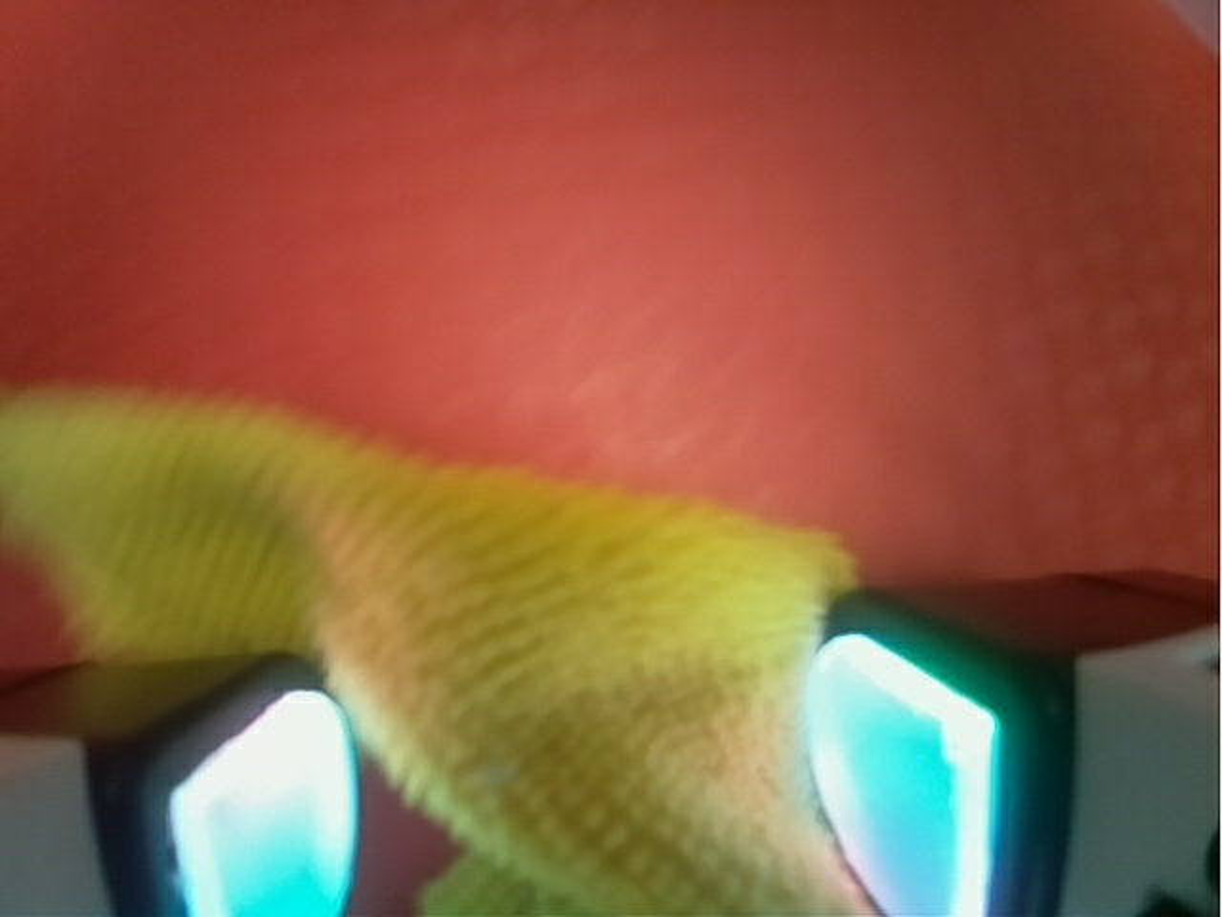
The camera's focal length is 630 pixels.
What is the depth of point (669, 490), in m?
0.088
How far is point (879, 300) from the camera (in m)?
0.090
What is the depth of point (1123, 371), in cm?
9.1
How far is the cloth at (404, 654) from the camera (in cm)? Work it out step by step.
Actual size ≈ 10.1 cm
Edges: (51, 577), (797, 741)
Size in pixels = √((797 - 51)² + (741 - 577)²) = 764 px
Depth = focal length × actual size / size in pixels = 630 × 10.1 / 764 = 8.3 cm
